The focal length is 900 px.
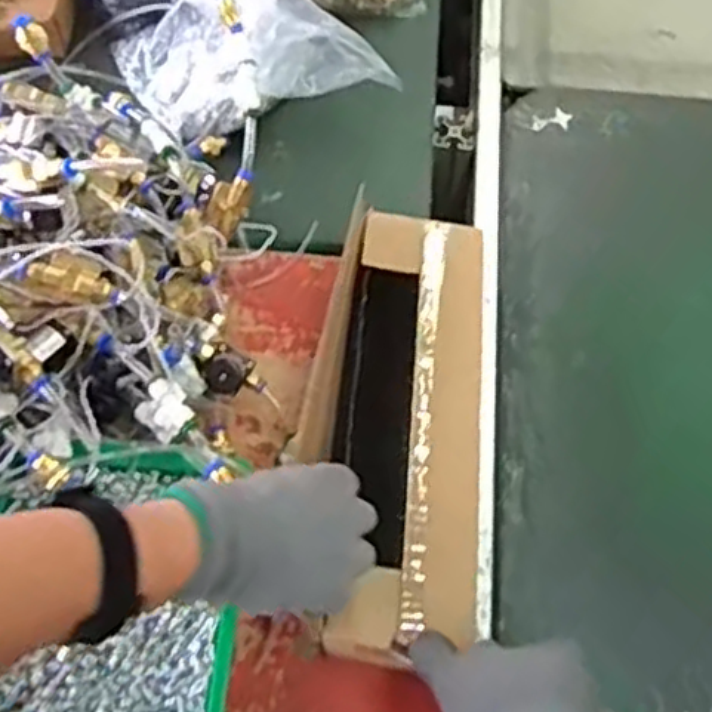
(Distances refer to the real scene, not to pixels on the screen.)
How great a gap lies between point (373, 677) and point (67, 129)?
0.487m

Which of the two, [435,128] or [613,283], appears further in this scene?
[435,128]

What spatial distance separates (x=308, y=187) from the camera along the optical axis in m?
0.814

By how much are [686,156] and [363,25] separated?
35.0 centimetres

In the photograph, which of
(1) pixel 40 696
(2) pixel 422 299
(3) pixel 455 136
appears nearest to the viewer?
(1) pixel 40 696

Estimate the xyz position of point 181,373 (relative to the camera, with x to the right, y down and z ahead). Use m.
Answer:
(-0.133, 0.013, 0.707)

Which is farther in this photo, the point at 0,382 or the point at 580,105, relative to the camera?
the point at 580,105

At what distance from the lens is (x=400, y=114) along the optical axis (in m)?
0.843

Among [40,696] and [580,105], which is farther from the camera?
[580,105]

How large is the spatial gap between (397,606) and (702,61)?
0.643 m

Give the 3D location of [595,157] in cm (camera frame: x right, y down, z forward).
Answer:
(22.7, -18.8, 83.0)

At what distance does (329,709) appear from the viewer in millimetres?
652

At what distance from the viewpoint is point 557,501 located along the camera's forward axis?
2.274ft

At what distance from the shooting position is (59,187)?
643 millimetres

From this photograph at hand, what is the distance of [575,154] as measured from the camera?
2.728 feet

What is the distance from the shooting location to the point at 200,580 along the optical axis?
19.31 inches

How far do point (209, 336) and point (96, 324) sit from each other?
10.4 cm

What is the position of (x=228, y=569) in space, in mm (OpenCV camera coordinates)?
(-67, 113, 494)

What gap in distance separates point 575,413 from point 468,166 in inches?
10.86

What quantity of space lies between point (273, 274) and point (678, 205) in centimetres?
37.7

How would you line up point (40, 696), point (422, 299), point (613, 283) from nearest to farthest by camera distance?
point (40, 696)
point (422, 299)
point (613, 283)

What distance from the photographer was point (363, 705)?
65.0 cm

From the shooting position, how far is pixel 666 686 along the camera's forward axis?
639mm
